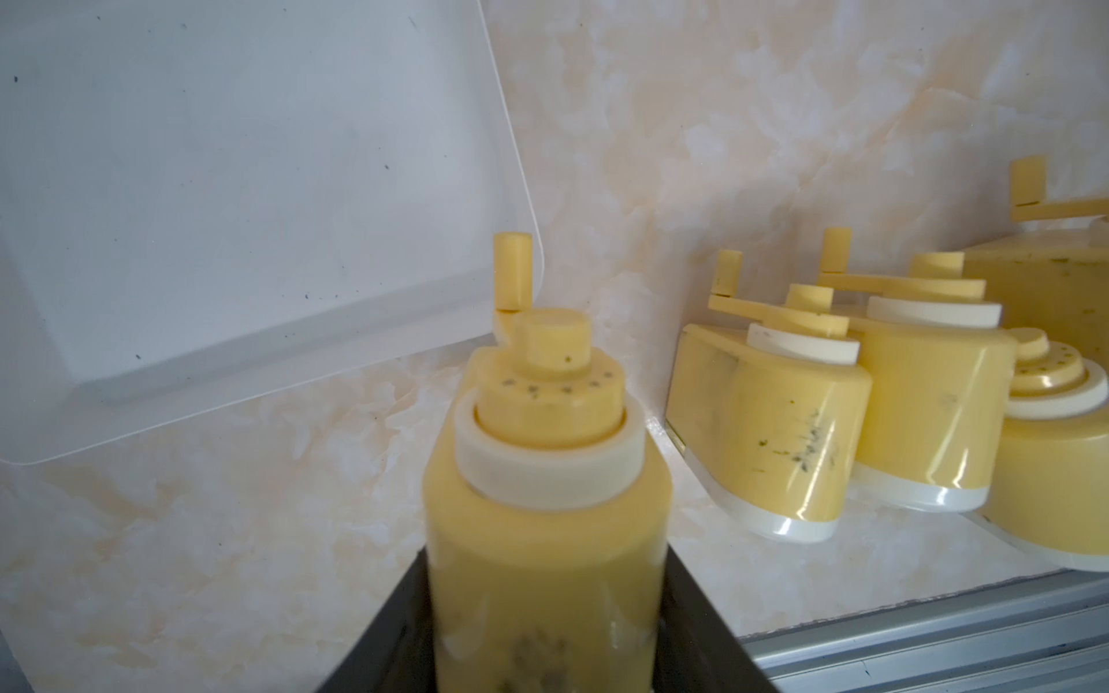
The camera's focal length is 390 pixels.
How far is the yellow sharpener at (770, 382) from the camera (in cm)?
13.5
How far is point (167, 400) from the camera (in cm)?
21.1
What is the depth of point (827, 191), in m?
0.20
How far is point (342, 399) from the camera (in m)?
0.21
